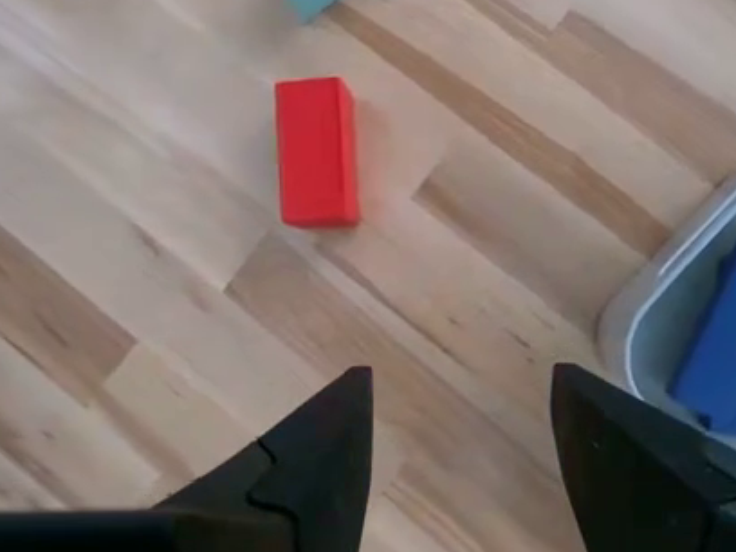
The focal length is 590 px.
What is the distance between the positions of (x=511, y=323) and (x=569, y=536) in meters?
0.102

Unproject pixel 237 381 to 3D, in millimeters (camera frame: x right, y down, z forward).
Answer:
(-62, 51, 286)

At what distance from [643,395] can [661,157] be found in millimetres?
110

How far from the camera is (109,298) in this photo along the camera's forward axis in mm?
297

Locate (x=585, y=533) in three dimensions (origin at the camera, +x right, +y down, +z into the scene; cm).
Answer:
(3.4, 4.0, 8.7)

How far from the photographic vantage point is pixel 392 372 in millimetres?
275

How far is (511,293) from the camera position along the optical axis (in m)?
0.268

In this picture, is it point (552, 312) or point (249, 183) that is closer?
point (552, 312)

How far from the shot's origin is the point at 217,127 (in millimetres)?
292

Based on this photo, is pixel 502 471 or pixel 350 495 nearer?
pixel 350 495

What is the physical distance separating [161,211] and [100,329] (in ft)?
0.215

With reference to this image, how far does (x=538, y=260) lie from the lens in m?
0.266

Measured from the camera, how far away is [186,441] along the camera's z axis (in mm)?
289

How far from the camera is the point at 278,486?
0.064m

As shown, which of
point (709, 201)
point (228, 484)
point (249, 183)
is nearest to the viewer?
point (228, 484)

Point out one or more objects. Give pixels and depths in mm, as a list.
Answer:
- red block (316, 152): 251 mm

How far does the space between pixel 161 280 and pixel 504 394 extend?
6.85 inches

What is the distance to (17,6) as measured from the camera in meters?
0.310
